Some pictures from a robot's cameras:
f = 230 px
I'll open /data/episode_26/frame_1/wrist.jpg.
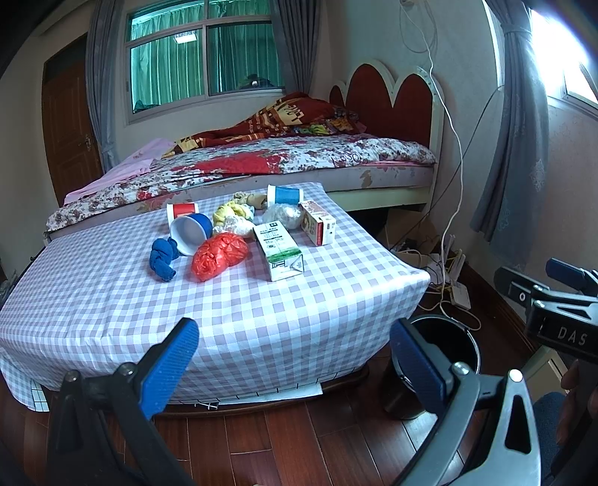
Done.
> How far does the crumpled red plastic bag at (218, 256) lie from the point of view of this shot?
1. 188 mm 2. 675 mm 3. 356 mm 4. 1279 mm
3. 356 mm
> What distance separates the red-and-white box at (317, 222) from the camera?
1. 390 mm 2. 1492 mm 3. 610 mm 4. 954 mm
1. 390 mm
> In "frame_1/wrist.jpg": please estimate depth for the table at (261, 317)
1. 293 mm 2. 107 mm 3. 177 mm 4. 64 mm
1. 293 mm
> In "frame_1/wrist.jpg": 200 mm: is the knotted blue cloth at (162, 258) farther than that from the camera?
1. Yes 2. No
1. Yes
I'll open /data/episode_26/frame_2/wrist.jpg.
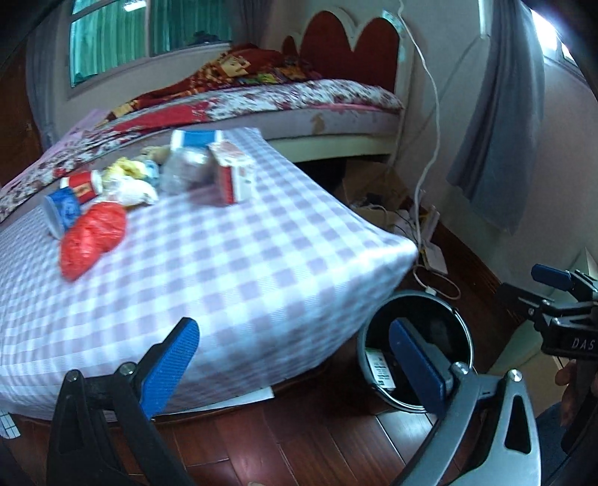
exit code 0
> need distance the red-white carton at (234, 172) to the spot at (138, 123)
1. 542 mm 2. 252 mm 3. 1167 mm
1. 542 mm
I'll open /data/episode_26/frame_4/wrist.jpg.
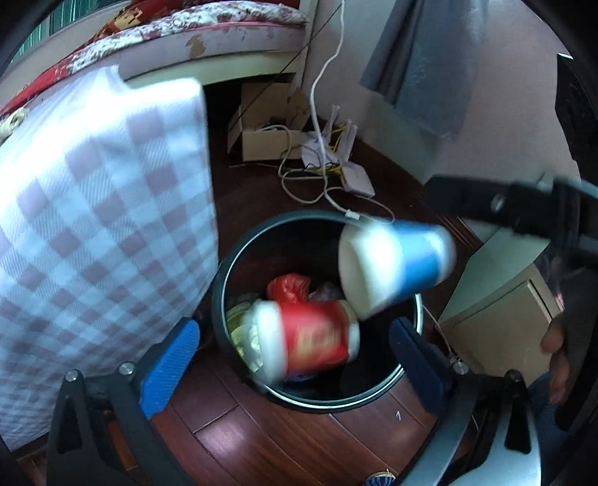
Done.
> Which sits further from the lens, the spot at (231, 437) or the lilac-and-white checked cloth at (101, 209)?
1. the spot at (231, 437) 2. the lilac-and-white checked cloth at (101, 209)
1. the spot at (231, 437)
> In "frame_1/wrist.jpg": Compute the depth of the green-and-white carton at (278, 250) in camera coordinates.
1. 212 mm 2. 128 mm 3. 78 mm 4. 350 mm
4. 350 mm
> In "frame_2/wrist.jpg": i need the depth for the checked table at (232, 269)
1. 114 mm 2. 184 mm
2. 184 mm
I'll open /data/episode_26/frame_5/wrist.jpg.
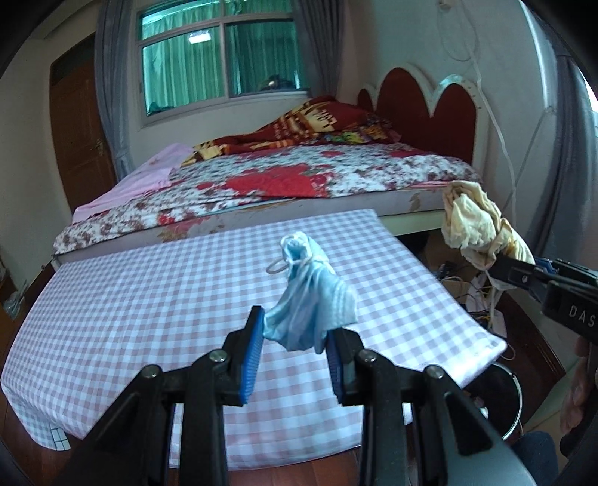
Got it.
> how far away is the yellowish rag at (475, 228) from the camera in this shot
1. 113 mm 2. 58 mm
1. 113 mm
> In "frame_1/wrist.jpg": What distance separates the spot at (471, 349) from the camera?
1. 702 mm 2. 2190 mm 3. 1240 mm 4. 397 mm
4. 397 mm
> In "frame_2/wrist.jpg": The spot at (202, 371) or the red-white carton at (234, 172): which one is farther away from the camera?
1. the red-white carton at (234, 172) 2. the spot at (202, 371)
1. the red-white carton at (234, 172)
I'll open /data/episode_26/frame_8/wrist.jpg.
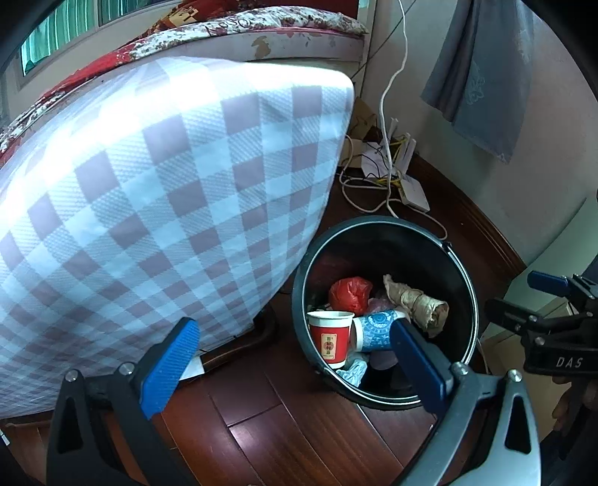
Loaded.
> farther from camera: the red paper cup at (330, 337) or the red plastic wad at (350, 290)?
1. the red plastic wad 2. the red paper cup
1. the red plastic wad
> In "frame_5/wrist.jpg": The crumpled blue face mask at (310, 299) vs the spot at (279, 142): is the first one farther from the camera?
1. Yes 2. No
2. No
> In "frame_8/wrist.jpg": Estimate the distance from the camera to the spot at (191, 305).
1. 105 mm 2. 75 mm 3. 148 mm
3. 148 mm
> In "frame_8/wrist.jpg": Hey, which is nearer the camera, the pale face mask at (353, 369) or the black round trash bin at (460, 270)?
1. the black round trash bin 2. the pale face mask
1. the black round trash bin
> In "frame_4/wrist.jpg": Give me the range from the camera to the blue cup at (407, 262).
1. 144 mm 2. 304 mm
1. 144 mm
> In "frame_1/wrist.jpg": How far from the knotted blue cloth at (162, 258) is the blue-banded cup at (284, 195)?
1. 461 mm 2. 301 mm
2. 301 mm
